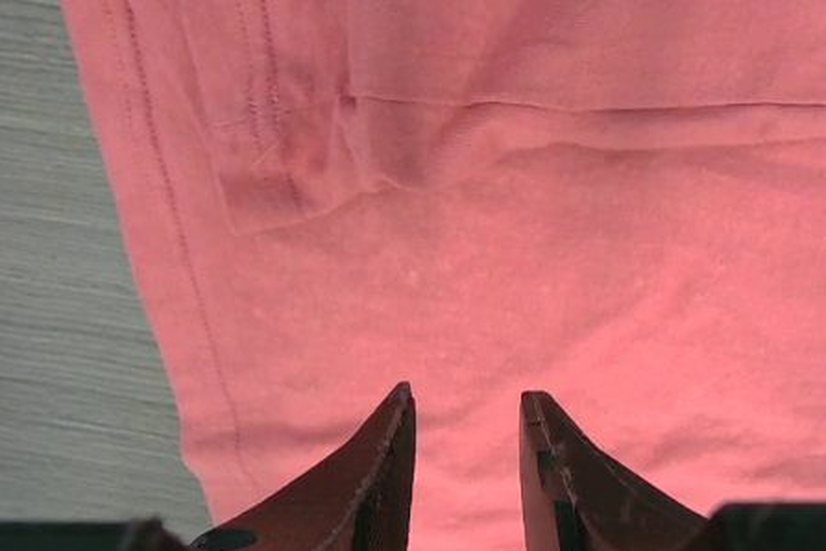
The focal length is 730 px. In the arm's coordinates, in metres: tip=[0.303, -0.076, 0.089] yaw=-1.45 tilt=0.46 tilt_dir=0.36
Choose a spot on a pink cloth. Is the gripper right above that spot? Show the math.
Pink cloth: at (734, 126)
Going straight down, the gripper lands at: (503, 270)
Error right in the picture ≈ 0.060 m
Error up in the picture ≈ 0.045 m
Picture right, in the arm's axes = (cos(yaw), sin(yaw)) = (cos(-1.45), sin(-1.45)) = (0.121, -0.993)
Picture up, in the arm's axes = (-sin(yaw), cos(yaw)) = (0.993, 0.121)
Move = error right × picture right + error up × picture up = 0.060 × (0.121, -0.993) + 0.045 × (0.993, 0.121) = (0.052, -0.054) m
Target = tip + move = (0.303, -0.076) + (0.052, -0.054) = (0.355, -0.130) m
Distance to move = √(0.052² + (-0.054)²) = 0.075 m
Lined up (within 0.02 m)? 0.075 ≥ 0.02, so no
